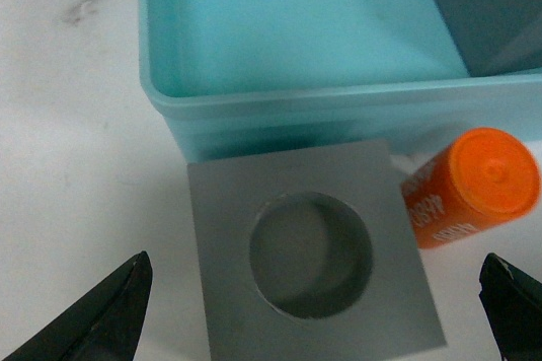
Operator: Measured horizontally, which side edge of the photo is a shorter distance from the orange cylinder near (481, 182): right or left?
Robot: right
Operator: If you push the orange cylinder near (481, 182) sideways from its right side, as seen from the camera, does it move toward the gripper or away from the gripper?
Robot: toward the gripper
